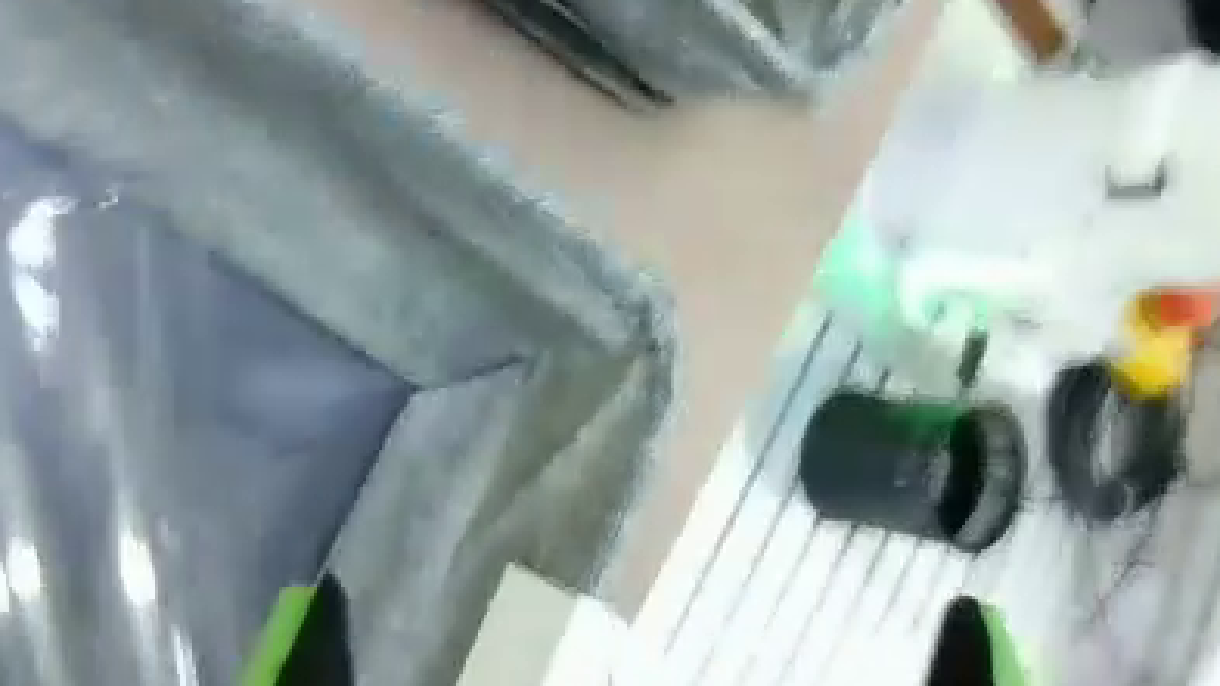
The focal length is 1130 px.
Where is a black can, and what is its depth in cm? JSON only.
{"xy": [932, 470], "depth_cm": 57.1}
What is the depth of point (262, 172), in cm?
28.4
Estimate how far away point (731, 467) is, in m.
0.59
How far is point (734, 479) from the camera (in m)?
0.59
